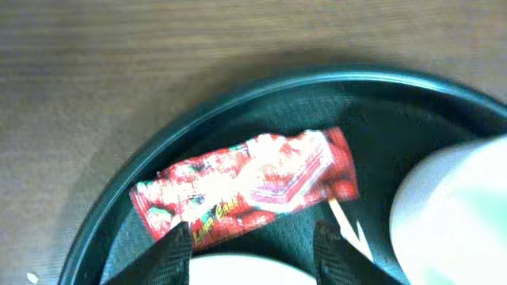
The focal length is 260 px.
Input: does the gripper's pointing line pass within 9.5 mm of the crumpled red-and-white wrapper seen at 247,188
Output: No.
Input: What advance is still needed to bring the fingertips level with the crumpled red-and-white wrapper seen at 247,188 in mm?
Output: Around 56 mm.
